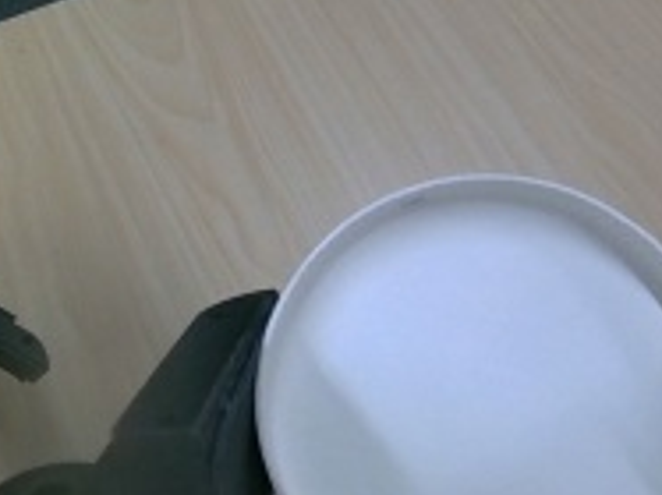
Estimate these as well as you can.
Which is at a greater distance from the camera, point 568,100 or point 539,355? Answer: Point 568,100.
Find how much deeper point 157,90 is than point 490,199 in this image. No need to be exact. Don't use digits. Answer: Two hundred ninety-seven millimetres.
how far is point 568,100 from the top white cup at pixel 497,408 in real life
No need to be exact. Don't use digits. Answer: Three hundred four millimetres.
